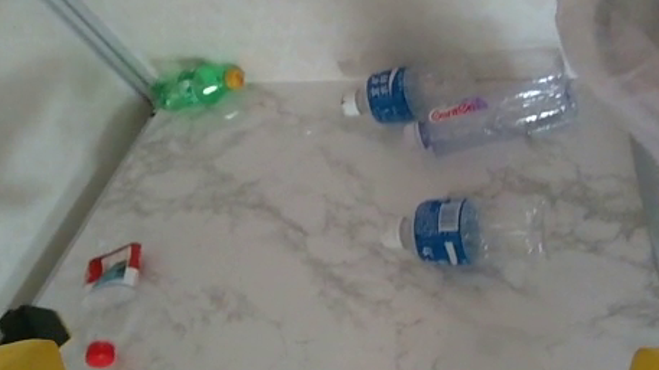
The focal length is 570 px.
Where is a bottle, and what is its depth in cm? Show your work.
Position in the image: (196, 85)
Edges: (191, 67), (204, 104)
Span in the image = √((204 − 191)² + (104 − 67)²) = 39 px
Real span ≈ 6.0 cm
Depth = focal length × real span ÷ span in the image = 570 × 6.0 ÷ 39 = 87.7 cm
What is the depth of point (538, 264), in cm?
53.0
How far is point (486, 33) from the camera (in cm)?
62.9
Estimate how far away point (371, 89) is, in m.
0.68
